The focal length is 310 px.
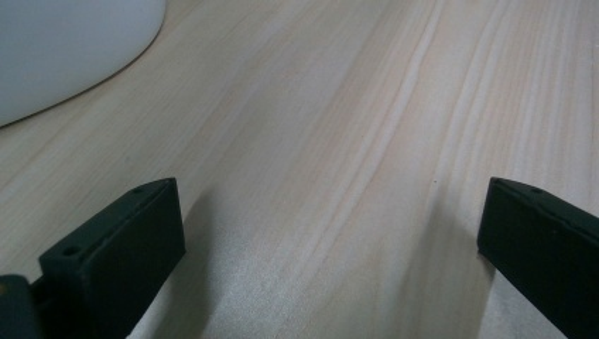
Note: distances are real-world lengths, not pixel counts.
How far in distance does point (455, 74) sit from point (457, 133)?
0.03m

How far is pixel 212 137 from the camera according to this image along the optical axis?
11.7cm

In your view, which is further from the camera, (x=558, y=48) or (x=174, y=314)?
(x=558, y=48)

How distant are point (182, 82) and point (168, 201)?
2.76 inches

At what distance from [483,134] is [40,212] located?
0.533 feet

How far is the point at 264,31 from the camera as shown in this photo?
0.14 metres

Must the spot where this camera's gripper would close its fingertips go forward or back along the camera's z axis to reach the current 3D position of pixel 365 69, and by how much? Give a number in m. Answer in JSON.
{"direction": "forward", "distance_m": 0.020}

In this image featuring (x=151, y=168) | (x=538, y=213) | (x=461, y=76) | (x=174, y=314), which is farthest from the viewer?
(x=461, y=76)

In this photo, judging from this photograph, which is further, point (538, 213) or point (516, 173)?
point (516, 173)

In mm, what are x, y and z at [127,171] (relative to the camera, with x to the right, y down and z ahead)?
(-62, 1, 110)

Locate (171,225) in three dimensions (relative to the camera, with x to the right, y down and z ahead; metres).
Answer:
(-0.033, 0.014, 0.079)

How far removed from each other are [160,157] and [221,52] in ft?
0.18

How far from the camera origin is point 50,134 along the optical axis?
4.58 inches

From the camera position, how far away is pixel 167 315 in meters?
0.09

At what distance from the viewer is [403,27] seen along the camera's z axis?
14.7 centimetres

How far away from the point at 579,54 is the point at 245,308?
0.588ft

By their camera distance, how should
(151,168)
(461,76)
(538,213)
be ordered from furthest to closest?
(461,76) > (151,168) > (538,213)

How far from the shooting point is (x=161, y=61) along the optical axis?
13.4 cm

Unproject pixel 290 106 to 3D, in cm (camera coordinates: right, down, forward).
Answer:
(-0.4, -2.5, 12.4)

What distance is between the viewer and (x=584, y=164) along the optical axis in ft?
0.37

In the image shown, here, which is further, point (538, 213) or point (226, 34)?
point (226, 34)

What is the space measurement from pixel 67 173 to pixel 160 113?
0.04 meters

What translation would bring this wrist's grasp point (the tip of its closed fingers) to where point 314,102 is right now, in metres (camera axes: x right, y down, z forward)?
(-0.004, -0.035, 0.012)

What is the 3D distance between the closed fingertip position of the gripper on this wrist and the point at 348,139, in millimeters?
21

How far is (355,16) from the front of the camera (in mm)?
150

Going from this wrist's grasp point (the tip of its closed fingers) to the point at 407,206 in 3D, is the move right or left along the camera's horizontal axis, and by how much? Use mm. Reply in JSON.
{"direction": "right", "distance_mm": 27}

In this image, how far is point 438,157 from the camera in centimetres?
11.4
